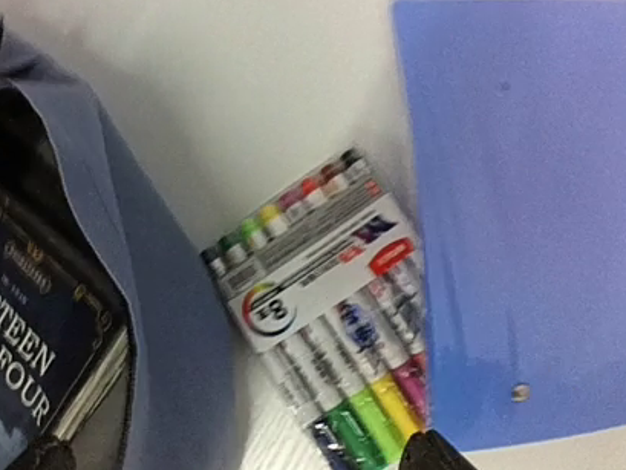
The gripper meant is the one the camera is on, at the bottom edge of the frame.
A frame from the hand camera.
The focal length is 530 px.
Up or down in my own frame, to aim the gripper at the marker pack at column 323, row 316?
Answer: Down.
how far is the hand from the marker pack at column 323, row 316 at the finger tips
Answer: 6.0 in.
